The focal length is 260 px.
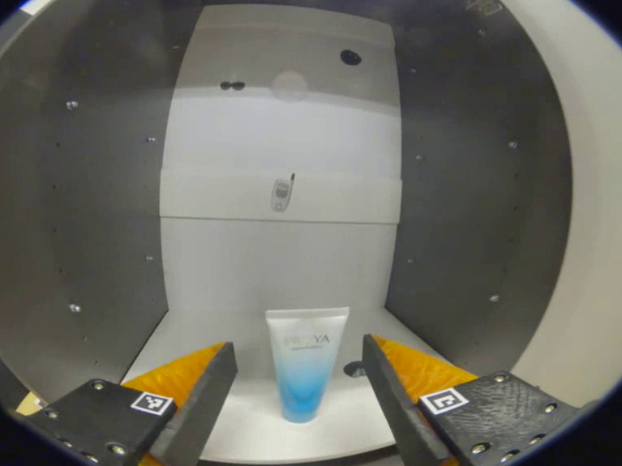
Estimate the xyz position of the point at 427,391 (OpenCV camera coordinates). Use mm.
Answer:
(50, 76, 81)

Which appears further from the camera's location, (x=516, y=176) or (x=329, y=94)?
(x=329, y=94)

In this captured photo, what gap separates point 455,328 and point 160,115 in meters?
0.487

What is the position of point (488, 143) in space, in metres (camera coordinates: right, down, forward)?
(0.184, -0.100, 0.204)

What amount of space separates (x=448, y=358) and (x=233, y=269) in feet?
1.074

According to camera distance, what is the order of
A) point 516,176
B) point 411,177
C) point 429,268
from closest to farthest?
point 516,176, point 429,268, point 411,177

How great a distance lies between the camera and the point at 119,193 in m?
0.207

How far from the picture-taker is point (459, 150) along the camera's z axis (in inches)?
9.97

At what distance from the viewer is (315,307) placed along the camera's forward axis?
1.336ft

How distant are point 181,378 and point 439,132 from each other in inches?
14.82

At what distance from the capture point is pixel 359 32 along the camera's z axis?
13.57 inches

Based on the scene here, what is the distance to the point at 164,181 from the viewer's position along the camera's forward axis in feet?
1.052

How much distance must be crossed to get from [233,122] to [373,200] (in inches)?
9.92

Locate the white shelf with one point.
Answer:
[267,433]

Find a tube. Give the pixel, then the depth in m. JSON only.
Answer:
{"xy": [306, 364], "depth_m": 0.154}

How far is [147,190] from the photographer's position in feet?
0.908

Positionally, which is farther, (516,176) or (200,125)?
(200,125)

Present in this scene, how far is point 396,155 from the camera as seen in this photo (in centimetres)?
39.2

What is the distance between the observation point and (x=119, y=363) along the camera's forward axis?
0.571 ft

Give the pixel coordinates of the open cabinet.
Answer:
(56, 206)

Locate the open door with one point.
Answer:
(615,198)
